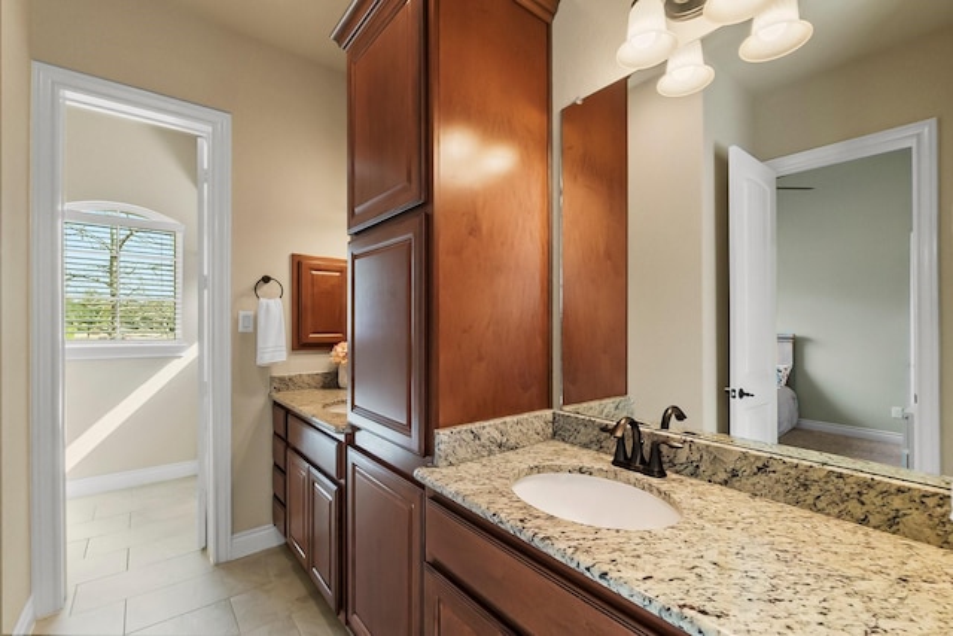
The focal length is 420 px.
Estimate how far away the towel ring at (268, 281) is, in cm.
238.3
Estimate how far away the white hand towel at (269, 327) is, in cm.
231.1
